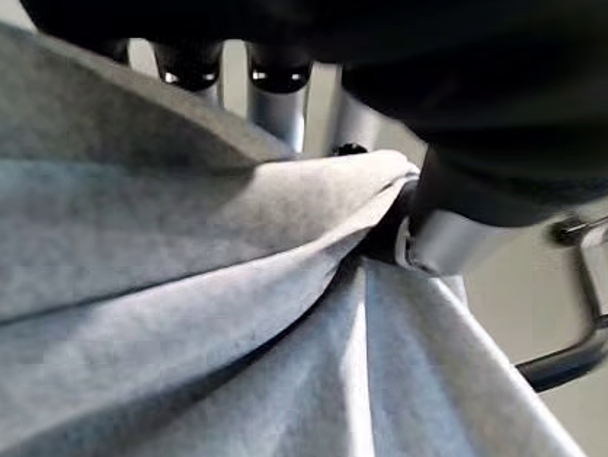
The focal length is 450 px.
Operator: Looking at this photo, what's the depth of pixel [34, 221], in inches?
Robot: 2.5 in
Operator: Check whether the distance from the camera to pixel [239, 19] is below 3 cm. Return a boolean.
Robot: False
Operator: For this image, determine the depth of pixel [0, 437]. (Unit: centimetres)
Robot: 5.8 cm
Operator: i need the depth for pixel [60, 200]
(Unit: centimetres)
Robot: 6.6 cm
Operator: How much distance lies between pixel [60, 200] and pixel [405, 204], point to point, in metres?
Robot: 0.069 m
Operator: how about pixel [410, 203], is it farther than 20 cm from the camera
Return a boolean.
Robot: False
